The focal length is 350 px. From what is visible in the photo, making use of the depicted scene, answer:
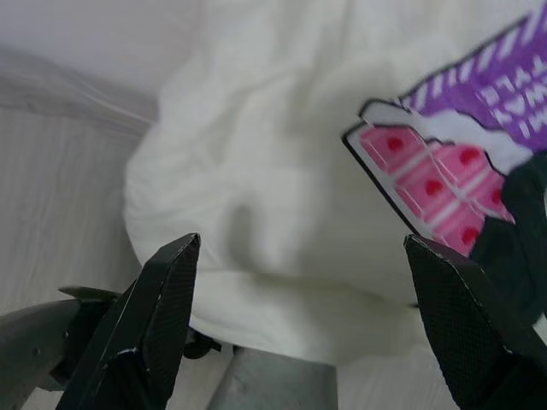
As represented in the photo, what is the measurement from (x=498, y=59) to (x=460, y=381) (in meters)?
0.17

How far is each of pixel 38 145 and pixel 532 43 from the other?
35.05 inches

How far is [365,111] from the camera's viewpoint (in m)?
0.18

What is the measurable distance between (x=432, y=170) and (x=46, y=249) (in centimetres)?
84.1

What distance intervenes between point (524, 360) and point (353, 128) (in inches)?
5.08

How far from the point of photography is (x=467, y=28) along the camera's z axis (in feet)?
0.59

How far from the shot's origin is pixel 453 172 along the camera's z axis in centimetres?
17.5

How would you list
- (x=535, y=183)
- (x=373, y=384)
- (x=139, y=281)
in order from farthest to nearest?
(x=373, y=384)
(x=535, y=183)
(x=139, y=281)

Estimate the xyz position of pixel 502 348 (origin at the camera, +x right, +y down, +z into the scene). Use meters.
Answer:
(0.043, 0.028, 0.066)

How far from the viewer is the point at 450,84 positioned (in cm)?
18.1

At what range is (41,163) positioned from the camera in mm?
773

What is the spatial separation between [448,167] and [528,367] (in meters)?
0.13

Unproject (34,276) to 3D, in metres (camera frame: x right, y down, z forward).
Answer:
(-0.533, 0.167, 0.770)

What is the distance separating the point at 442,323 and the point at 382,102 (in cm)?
12.5

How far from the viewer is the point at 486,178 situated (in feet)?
0.57

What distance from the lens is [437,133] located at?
17.5cm

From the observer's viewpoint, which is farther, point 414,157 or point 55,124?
point 55,124

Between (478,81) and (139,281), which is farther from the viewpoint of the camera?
(478,81)

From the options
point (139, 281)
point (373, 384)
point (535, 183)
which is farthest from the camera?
point (373, 384)

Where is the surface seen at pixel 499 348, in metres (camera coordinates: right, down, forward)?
(0.043, 0.028, 0.066)

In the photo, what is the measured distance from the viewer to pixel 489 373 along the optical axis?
0.230ft

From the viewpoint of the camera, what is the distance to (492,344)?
68mm
